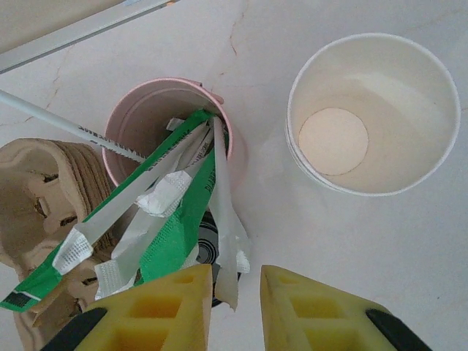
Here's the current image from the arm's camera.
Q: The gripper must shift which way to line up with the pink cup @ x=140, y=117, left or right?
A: left
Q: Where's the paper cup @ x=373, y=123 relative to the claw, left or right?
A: right
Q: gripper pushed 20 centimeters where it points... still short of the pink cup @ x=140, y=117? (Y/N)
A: N
